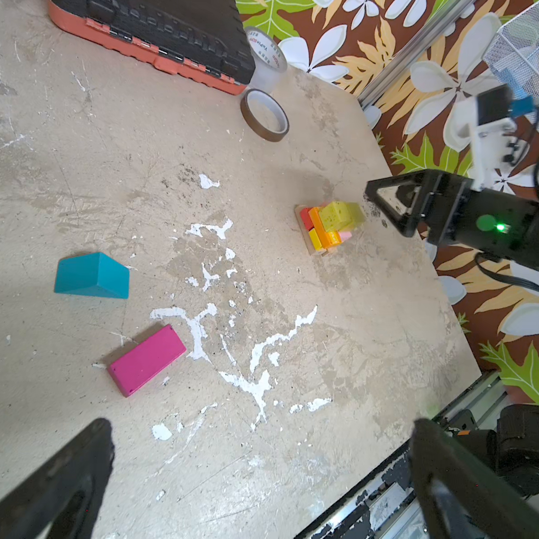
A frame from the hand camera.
If a tool must reach the magenta block at x=147, y=360 from the side not facing the wood block tower, is that right or left, from the camera's view? left
To line the wood block tower up horizontally with the magenta block at x=147, y=360 in the image, which way should it not slide, right or left? right
Would shoving the teal roof block at x=93, y=276 rightward bring it closer to the middle of the picture? yes
A robot reported the wood block tower as the less distant object compared with the teal roof block at x=93, y=276. Was that report accurate? no
Rebuilding this photo as paper cutout layers, should the magenta block at x=147, y=360 be placed in front of the wood block tower? yes
After applying np.flipud to the image, which would appear lower, the wood block tower or the magenta block at x=147, y=360? the wood block tower
